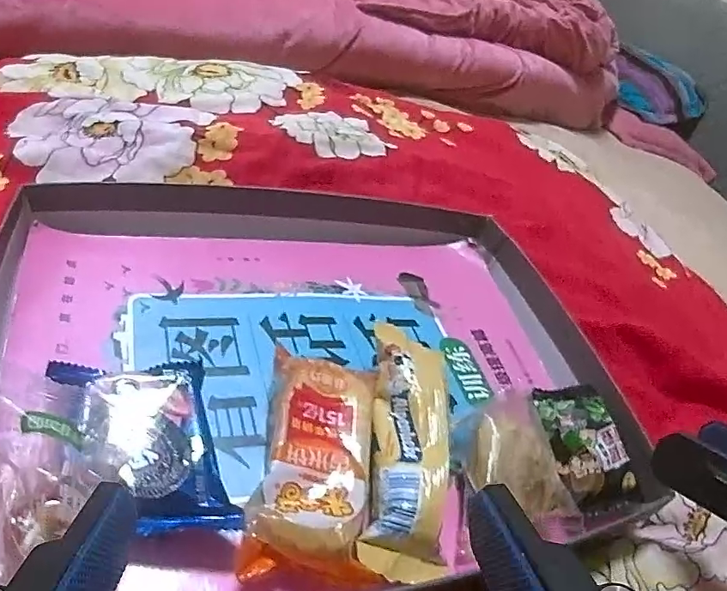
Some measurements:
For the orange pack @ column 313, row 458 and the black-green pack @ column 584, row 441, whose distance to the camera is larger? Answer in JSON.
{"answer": "black-green pack"}
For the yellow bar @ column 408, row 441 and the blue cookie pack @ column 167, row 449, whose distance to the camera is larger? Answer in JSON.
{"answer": "yellow bar"}
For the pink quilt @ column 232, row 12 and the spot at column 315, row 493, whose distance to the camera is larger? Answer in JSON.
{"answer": "pink quilt @ column 232, row 12"}
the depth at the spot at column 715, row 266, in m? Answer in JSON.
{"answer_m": 0.637}
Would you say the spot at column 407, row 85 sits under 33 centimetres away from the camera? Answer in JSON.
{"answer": false}
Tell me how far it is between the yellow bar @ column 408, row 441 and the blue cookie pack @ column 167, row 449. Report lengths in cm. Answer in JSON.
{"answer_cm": 9.3}
